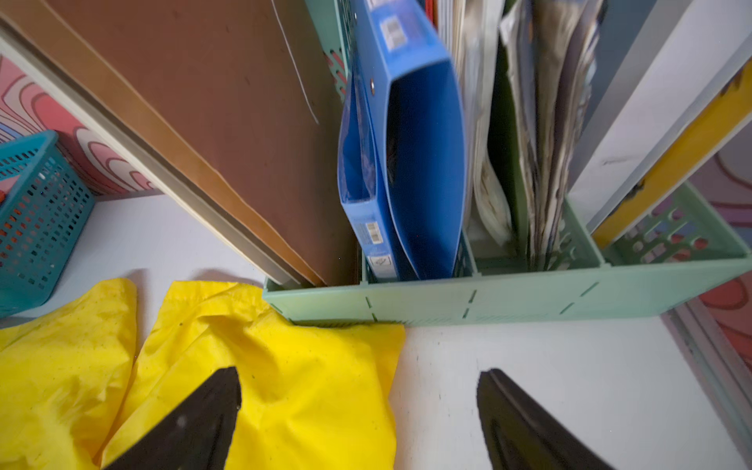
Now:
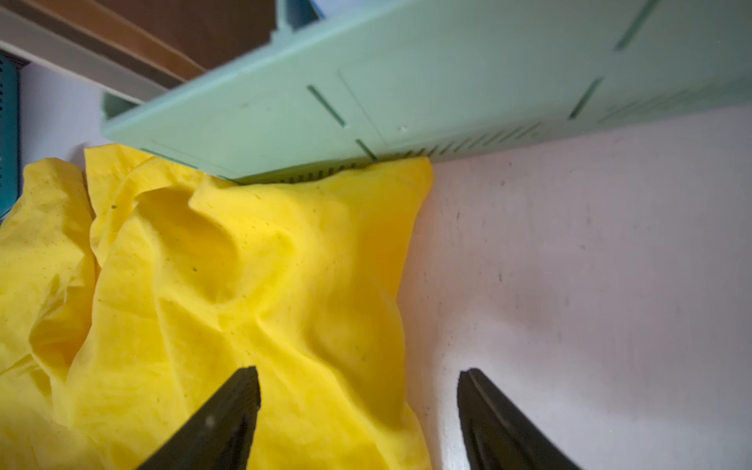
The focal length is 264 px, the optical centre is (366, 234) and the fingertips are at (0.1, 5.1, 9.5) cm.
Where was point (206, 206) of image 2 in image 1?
[267, 334]
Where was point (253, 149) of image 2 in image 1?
[322, 310]
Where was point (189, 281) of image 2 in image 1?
[249, 385]
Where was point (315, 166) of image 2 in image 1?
[343, 320]
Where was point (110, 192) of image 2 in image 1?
[178, 313]
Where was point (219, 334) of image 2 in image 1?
[256, 430]
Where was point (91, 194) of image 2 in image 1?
[148, 310]
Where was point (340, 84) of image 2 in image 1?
[377, 298]
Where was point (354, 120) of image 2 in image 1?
[376, 307]
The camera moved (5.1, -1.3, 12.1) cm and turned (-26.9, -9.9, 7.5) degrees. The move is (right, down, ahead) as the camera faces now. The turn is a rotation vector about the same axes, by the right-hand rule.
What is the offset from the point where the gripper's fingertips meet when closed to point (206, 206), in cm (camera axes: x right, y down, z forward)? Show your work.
Match in image 1: (267, 334)
Lens distortion: small
Without the rotation = (267, 334) rotated by (26.9, 9.9, -7.5) degrees = (326, 212)
Disparity in x = 326 − 206 = 120 px
Pixels from centre = 326 − 366 = -40 px
Depth = (focal length × move right − pixels from centre × move ahead) ÷ disparity = (264 × 5.1 − (-40) × 12.1) ÷ 120 = (1346.4 − (-484)) ÷ 120 = 1830.4 ÷ 120 = 15.3 cm
Right of the camera = (x − centre x) × depth ÷ focal length = (206 − 366) × 15.3 ÷ 264 = -9.3 cm
Down from the camera = (y − centre y) × depth ÷ focal length = (206 − 234) × 15.3 ÷ 264 = -1.6 cm
From the fingertips = (right, down, depth) − fingertips = (-9.3, -1.6, 15.3) − (0.1, 5.1, 9.5) = (-9.4, -6.7, 5.8) cm
If I closed now, would that point be between the fingertips? no
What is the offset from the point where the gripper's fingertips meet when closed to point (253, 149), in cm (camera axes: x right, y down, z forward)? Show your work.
Match in image 1: (322, 310)
Lens distortion: small
Without the rotation = (322, 310) rotated by (26.9, 9.9, -7.5) degrees = (371, 185)
Disparity in x = 371 − 253 = 118 px
Pixels from centre = 371 − 366 = 5 px
Depth = (focal length × move right − pixels from centre × move ahead) ÷ disparity = (264 × 5.1 − 5 × 12.1) ÷ 118 = (1346.4 − 60.5) ÷ 118 = 1285.9 ÷ 118 = 10.9 cm
Right of the camera ≈ -4.7 cm
Down from the camera ≈ -3.3 cm
From the fingertips = (right, down, depth) − fingertips = (-4.7, -3.3, 10.9) − (0.1, 5.1, 9.5) = (-4.8, -8.4, 1.4) cm
If I closed now, would that point be between the fingertips? no
